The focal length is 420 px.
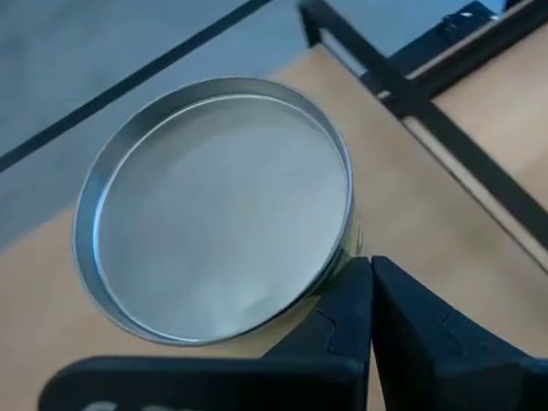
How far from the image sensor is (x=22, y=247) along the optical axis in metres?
0.234

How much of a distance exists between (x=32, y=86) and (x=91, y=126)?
425mm

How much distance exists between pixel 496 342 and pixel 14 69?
2.326 meters

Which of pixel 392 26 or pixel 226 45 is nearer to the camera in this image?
pixel 392 26

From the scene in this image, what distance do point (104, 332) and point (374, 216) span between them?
0.135 meters

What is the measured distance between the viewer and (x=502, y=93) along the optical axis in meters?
0.351

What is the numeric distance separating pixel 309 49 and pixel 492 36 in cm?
23.2

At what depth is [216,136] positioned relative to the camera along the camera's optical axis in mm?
149

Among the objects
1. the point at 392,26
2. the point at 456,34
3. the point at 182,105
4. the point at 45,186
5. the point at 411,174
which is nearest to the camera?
the point at 182,105

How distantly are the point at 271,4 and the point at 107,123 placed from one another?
81.9cm

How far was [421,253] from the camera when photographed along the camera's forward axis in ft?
0.572

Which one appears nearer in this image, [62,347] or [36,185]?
[62,347]

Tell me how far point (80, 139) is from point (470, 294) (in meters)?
1.754

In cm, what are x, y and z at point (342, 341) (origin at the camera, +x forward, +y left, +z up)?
(6.2, -1.0, -2.0)

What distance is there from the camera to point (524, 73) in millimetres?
352

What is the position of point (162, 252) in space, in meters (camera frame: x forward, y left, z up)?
(0.137, 0.035, -0.015)

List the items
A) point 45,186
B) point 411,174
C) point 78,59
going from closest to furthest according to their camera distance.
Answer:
point 411,174
point 45,186
point 78,59

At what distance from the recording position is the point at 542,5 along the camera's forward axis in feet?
1.196

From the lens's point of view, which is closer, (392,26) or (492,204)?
(492,204)

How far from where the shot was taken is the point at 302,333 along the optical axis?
0.215 ft

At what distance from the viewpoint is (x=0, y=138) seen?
181.3 centimetres

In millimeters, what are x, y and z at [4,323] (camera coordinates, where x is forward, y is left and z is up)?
(219, 130, -57)

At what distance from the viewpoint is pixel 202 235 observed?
0.136 meters
